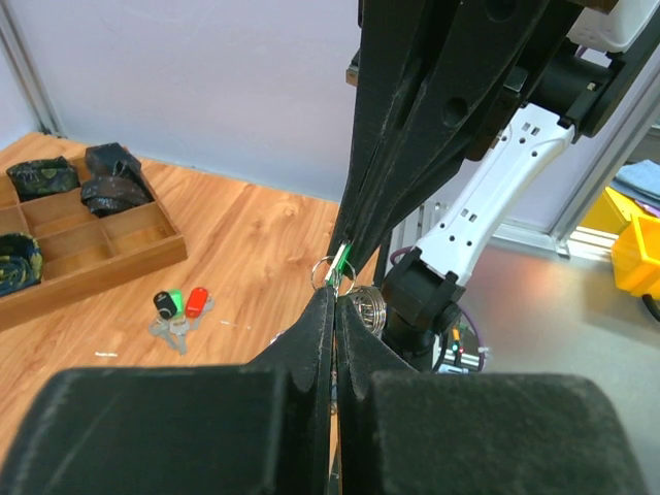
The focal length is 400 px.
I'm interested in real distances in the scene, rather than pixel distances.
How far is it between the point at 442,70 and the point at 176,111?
72.7cm

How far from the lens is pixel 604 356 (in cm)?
56.5

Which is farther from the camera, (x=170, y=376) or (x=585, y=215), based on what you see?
(x=585, y=215)

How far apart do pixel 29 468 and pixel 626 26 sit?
444mm

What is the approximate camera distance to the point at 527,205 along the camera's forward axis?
719mm

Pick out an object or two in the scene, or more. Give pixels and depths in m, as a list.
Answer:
- yellow bin (639,253): 0.613 m

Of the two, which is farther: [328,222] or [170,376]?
[328,222]

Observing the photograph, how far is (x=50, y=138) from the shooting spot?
2.501ft

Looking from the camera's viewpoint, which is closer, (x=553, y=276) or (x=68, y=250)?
(x=68, y=250)

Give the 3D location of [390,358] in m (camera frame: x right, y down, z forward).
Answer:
(0.011, 0.023, 0.085)

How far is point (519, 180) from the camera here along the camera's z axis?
40.8cm

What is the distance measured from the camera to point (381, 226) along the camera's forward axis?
15.9cm

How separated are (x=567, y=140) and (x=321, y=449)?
42.8 centimetres

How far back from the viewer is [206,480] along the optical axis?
0.030 metres

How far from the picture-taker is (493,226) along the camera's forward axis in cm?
42.5

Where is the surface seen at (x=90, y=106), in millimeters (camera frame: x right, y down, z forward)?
(-478, -280, 773)

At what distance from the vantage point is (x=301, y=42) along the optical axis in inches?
24.06

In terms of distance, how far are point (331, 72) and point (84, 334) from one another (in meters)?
0.511
